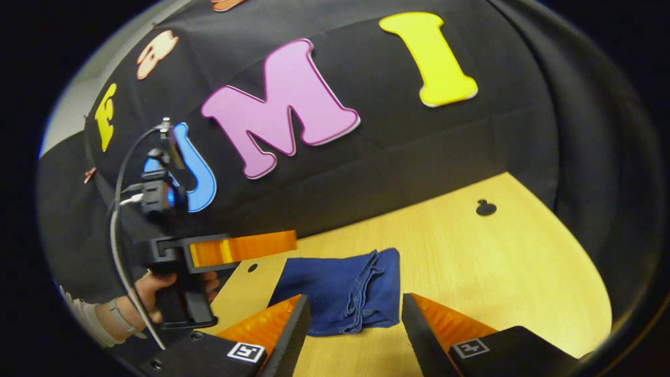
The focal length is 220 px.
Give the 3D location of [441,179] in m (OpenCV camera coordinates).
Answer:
(0.310, -0.034, 0.565)

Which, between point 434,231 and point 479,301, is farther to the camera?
point 434,231

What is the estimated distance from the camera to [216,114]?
50.5cm

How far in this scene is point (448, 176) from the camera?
0.557 metres

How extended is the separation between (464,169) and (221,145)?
0.722m

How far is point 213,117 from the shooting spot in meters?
0.510

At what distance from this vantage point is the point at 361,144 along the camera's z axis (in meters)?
0.533

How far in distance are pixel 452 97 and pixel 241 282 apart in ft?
3.285

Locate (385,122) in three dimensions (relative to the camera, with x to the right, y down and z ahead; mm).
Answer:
(123, -189, 498)

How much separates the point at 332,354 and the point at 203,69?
0.831m

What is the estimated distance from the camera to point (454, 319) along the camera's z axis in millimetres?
84

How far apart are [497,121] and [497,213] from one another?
0.302m

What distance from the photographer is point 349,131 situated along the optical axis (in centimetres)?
51.8

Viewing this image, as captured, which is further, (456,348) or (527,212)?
(527,212)

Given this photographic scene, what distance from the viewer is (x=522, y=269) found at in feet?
0.802

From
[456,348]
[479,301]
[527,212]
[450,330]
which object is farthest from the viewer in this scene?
[527,212]

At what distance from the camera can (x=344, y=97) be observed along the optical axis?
473mm
